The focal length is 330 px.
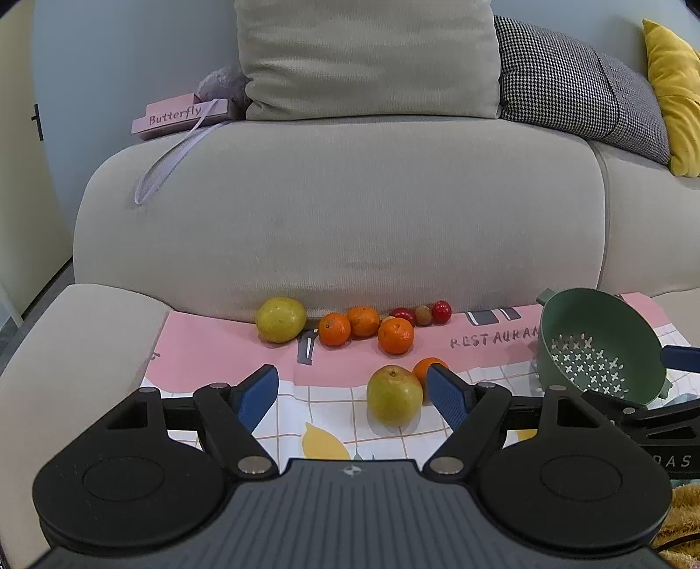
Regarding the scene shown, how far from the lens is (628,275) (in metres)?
0.464

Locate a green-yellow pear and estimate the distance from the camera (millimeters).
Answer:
[394,396], 294 millimeters

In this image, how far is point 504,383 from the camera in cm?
34.7

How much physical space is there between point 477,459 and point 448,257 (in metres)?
0.400

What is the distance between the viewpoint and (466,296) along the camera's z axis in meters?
0.460

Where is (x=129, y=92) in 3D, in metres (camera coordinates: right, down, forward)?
(-0.472, -0.418, 0.461)

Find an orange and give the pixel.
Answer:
[423,366]

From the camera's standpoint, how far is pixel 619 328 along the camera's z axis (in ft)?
1.122

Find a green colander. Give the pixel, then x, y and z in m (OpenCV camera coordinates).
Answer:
[600, 350], at (0.354, 0.085, 0.365)

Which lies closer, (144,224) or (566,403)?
(566,403)

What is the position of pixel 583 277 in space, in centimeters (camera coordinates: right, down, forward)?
(39.7, -2.4, 46.3)

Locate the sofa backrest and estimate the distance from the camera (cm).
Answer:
(341,210), 41.5 cm

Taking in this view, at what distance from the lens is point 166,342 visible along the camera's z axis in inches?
15.26

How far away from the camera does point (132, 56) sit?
423mm

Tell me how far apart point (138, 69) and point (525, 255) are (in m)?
0.814

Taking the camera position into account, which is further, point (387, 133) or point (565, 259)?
point (565, 259)

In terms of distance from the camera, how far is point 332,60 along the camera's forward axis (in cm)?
36.4

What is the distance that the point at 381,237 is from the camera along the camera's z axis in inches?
16.80

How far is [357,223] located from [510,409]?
0.359 m

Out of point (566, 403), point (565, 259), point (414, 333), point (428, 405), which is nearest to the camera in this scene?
point (566, 403)

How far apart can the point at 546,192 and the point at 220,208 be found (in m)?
0.478

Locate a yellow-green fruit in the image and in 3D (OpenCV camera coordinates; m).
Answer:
(280, 320), at (-0.092, 0.036, 0.401)
